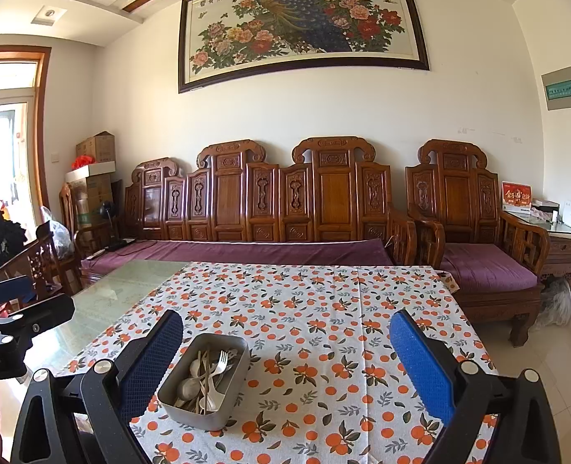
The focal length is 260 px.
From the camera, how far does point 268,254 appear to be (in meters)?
1.41

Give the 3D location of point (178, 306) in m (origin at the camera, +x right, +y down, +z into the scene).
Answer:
(-0.329, 0.226, 0.711)

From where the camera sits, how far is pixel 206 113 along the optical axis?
1.68m

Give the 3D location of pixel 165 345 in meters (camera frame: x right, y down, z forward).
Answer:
(-0.051, 0.047, 0.092)

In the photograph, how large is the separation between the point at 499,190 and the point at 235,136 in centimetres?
186.8

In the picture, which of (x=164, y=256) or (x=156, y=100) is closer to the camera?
(x=164, y=256)

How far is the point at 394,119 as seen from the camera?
1409 mm

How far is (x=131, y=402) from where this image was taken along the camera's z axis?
0.06 m

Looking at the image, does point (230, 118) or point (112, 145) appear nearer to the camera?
point (230, 118)

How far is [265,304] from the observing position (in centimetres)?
71.7

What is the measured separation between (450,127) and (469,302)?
3.716ft

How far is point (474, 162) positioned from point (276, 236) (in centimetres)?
142.7

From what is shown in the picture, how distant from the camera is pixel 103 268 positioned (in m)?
1.36

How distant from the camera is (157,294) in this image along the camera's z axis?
0.79 meters

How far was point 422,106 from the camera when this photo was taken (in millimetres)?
1338

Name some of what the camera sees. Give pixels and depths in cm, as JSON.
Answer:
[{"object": "metal fork", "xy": [221, 362], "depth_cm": 43.9}, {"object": "orange-print tablecloth", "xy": [329, 377], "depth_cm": 43.1}, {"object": "grey metal tin", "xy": [188, 413], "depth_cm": 30.1}]

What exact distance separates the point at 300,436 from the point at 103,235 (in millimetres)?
2044

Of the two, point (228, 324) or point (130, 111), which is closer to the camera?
point (228, 324)
